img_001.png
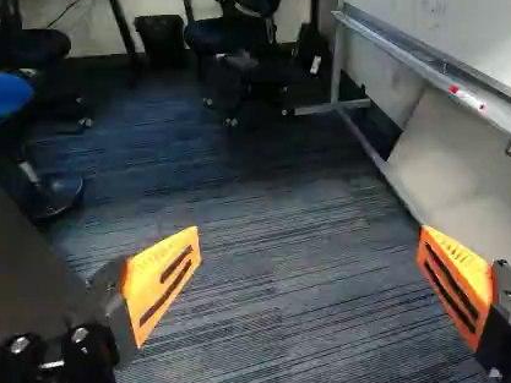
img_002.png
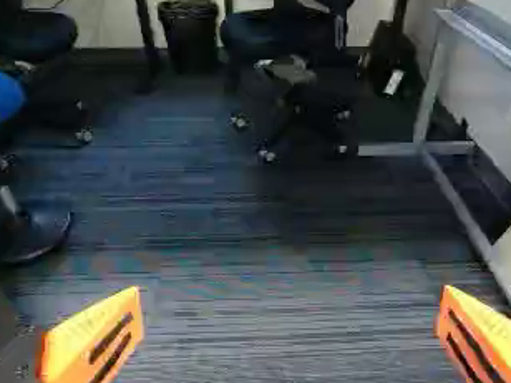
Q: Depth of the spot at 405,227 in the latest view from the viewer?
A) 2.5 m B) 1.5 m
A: B) 1.5 m
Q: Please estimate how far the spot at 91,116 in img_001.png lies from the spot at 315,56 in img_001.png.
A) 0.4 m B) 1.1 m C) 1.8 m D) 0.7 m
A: C) 1.8 m
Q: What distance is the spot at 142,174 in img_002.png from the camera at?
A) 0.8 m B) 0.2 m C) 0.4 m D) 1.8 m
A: D) 1.8 m
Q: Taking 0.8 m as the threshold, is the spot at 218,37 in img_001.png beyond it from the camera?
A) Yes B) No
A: A) Yes
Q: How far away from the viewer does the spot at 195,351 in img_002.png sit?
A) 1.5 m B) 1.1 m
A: B) 1.1 m
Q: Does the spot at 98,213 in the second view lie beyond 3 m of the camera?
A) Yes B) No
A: B) No
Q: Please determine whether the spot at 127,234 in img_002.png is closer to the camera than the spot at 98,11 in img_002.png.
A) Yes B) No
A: A) Yes
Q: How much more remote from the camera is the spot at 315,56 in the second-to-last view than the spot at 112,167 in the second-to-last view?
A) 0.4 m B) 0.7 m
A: B) 0.7 m
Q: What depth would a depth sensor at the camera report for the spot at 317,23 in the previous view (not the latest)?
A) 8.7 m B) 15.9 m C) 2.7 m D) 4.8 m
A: C) 2.7 m
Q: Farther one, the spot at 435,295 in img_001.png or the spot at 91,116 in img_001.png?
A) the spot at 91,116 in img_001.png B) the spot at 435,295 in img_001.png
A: A) the spot at 91,116 in img_001.png
